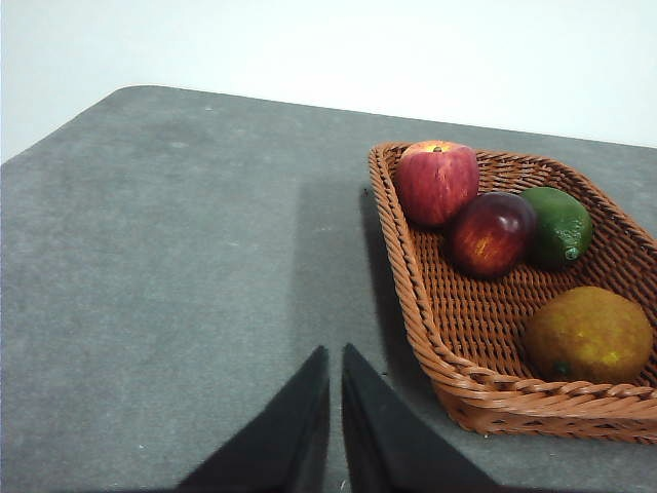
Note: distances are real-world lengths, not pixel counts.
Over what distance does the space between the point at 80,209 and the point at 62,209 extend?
14 mm

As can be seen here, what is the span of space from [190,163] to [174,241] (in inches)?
6.04

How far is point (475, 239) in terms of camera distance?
1.093 feet

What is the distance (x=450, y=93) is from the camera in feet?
2.35

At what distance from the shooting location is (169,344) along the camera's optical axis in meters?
0.28

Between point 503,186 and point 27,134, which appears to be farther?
point 27,134

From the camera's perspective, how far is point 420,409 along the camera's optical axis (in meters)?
0.26

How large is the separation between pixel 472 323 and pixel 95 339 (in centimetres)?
23.5

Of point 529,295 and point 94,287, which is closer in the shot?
point 94,287

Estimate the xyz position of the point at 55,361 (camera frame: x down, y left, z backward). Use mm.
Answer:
(63, 155, -258)

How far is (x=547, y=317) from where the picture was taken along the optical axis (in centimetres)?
27.0

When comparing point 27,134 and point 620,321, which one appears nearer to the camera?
point 620,321

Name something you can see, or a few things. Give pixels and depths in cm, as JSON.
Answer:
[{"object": "wicker basket", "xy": [403, 254], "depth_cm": 27.8}, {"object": "red apple", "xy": [436, 182], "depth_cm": 37.0}, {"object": "green fruit", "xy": [559, 226], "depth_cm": 35.0}, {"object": "yellowish fruit", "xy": [588, 335], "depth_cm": 25.0}, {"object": "dark red round fruit", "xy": [489, 232], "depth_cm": 32.9}, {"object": "bare desk", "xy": [174, 287], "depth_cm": 32.3}]

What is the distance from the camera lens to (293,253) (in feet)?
1.23

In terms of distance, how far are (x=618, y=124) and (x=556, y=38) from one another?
0.602ft

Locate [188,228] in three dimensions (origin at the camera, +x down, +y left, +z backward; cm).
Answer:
(-1.5, 12.3, -38.8)

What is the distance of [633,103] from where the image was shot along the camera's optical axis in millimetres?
723

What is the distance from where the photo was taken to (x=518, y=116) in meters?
0.74
